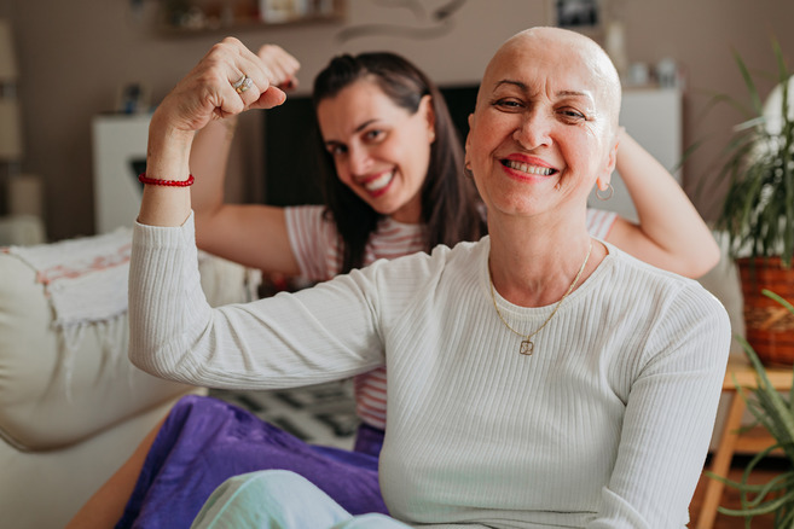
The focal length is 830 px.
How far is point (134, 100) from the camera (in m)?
5.695
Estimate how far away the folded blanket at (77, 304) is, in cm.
153.7
